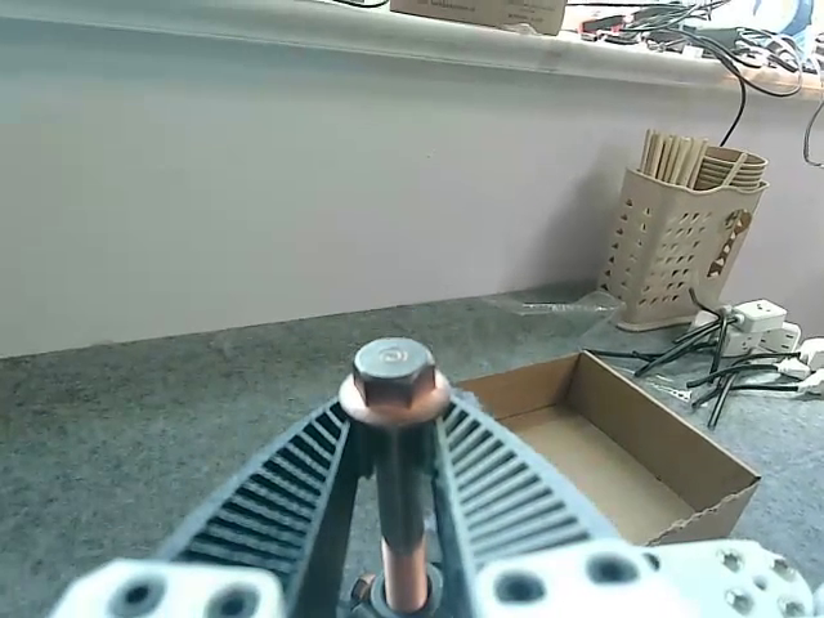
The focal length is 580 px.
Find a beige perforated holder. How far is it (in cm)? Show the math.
Location: (676, 238)
Edge pixels: (659, 326), (694, 190)
Apparent size = sqrt((694 - 659)^2 + (326 - 190)^2) = 140 px
True size: about 15.4 cm
Depth = focal length * true size / apparent size = 580 * 15.4 / 140 = 63.8 cm
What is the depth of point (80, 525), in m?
0.323
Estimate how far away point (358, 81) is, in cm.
48.0
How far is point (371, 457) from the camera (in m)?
0.124
